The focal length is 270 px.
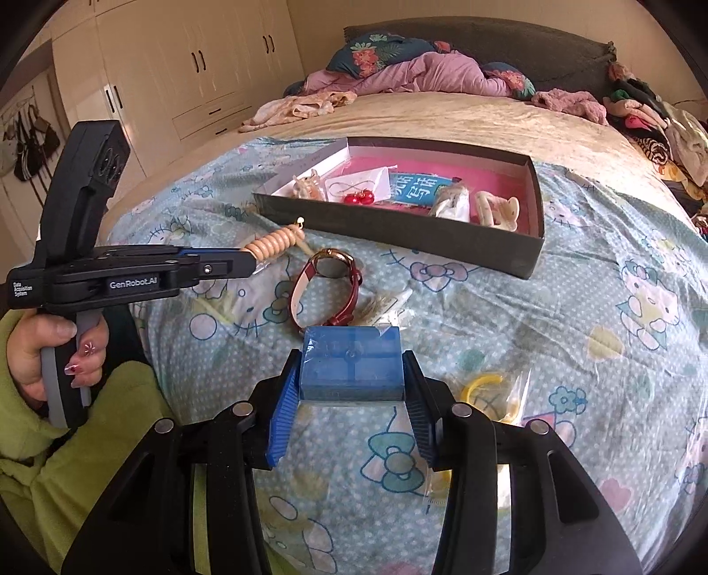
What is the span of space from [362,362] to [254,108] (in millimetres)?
2799

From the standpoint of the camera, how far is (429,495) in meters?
0.108

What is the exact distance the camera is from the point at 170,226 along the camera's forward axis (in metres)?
0.368

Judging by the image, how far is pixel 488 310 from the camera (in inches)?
7.10

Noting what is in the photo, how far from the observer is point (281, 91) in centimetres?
219.3

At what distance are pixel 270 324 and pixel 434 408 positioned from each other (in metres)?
0.161

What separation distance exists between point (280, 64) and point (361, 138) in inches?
106.97

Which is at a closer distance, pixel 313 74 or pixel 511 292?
pixel 511 292

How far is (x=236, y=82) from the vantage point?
1.763 metres

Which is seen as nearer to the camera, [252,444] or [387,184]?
[252,444]

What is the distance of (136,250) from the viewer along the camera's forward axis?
160 millimetres

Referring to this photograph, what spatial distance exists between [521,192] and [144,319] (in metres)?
0.492

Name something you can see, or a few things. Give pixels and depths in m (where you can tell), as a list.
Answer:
- tray [397,239]: 0.234 m
- bagged yellow ring [486,390]
- small blue box [351,363]: 0.106 m
- red-strapped watch [329,283]: 0.227 m
- green sleeve [121,420]

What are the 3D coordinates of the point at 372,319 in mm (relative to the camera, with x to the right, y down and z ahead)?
(13, 19, 174)

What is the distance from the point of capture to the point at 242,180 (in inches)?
17.28

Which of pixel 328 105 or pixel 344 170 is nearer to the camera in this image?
pixel 344 170

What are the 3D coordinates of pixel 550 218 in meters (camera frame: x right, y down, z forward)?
(0.227, -0.083, 0.242)

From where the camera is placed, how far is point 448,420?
70 mm
